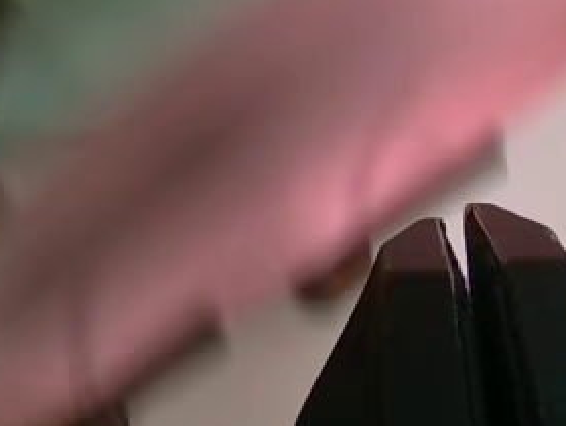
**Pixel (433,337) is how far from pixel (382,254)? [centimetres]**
Approx. 1.5 centimetres.

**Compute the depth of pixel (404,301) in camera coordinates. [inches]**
Approx. 2.9 inches.

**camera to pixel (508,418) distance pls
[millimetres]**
Approx. 67 millimetres.

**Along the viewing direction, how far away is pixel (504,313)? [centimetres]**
Approx. 7.1 centimetres.

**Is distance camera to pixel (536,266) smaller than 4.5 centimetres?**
No.

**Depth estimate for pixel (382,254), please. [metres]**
Approx. 0.083 metres.

